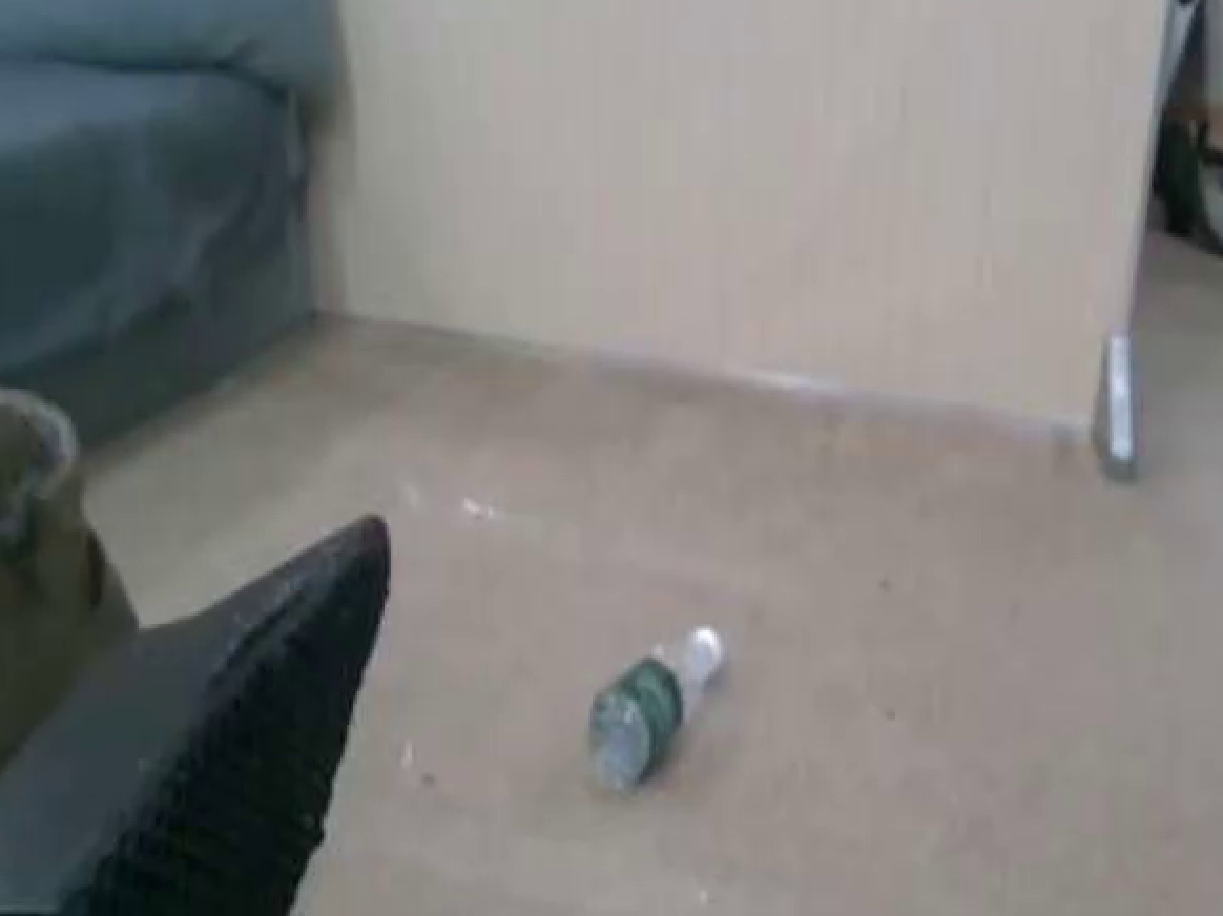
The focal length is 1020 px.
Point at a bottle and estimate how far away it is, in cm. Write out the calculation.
Position in the image: (641, 711)
Edges: (616, 679), (682, 724)
Apparent size = √((682 - 616)² + (724 - 679)²) = 80 px
Physical size ≈ 6.4 cm
Distance = focal length · physical size / apparent size = 1020 · 6.4 / 80 = 81.6 cm
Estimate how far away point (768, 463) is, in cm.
132.9
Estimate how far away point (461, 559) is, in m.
1.094
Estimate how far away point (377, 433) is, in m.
1.331
